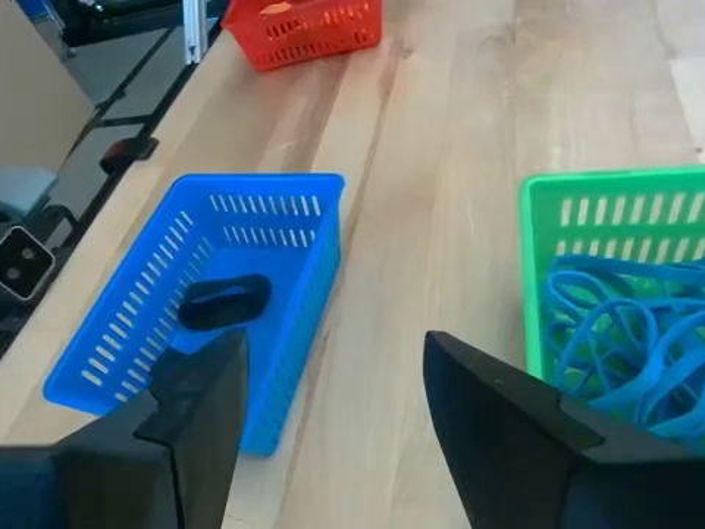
Question: How far ahead, along the approach direction, is the red basket at (317, 28) from the gripper fingers in m? Format: JSON
Answer: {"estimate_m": 0.376}

Question: How far ahead, along the approach direction, is the green basket at (657, 215) from the gripper fingers in m? Format: JSON
Answer: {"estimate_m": 0.107}

Question: How far ahead, along the approach direction, is the blue basket at (237, 225) from the gripper fingers in m? Format: JSON
Answer: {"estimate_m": 0.201}

Question: Based on this wrist cam shot, is the green basket at (657, 215) left of where the TCP is now? Format: JSON
Answer: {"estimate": false}

Question: Which way is the blue basket at (237, 225), left or right of the gripper jaws? Format: JSON
Answer: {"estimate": "left"}

